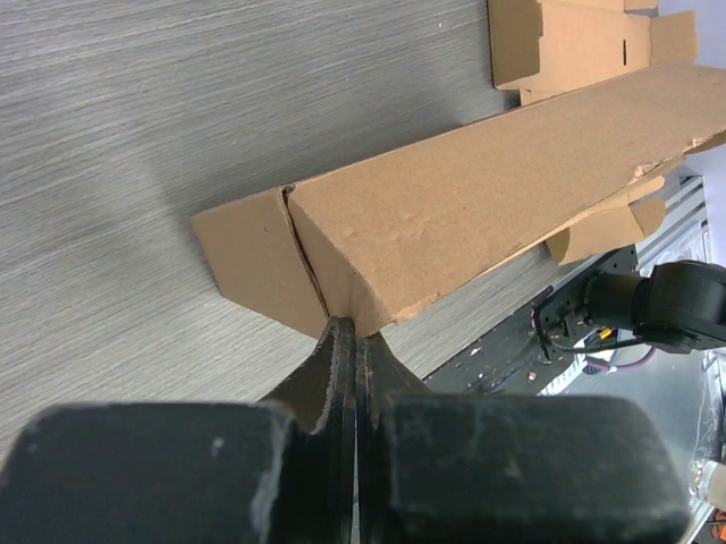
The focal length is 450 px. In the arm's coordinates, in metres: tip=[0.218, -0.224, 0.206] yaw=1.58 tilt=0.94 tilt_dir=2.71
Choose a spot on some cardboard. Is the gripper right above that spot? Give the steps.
Cardboard: pixel (369, 240)
Where the gripper would land: (292, 310)
Gap right in the picture ~ -0.002 m
Gap up in the picture ~ 0.029 m
Picture right, in the arm's axes = (cos(yaw), sin(yaw)) = (cos(1.58), sin(1.58)) = (-0.009, 1.000)
Picture up, in the arm's axes = (-sin(yaw), cos(yaw)) = (-1.000, -0.009)
Move = gap right * picture right + gap up * picture up = -0.002 * (-0.009, 1.000) + 0.029 * (-1.000, -0.009) = (-0.029, -0.002) m
Target = tip + move = (0.218, -0.224) + (-0.029, -0.002) = (0.189, -0.226) m
Distance to move = sqrt((-0.029)**2 + (-0.002)**2) = 0.029 m
Lined up (within 0.02 m)? 0.029 >= 0.02, so no
